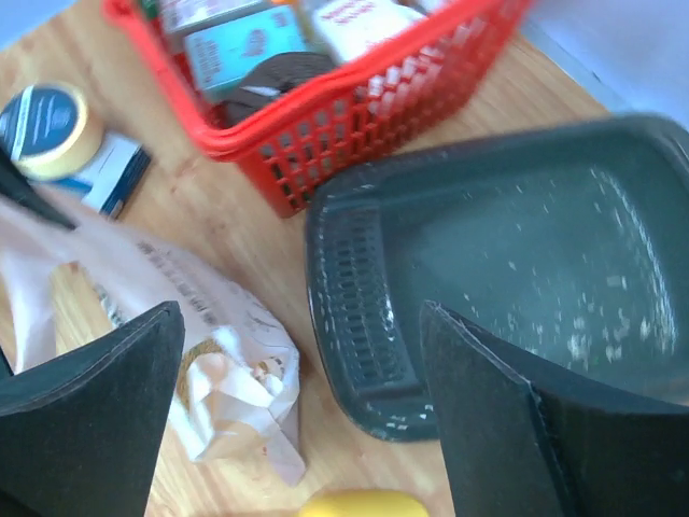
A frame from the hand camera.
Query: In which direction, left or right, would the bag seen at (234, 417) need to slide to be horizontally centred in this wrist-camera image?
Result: Right
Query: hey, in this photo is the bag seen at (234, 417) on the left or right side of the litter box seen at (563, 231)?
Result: Left
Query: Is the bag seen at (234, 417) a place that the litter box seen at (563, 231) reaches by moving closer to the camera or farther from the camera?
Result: Closer
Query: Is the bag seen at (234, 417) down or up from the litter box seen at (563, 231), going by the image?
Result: Down
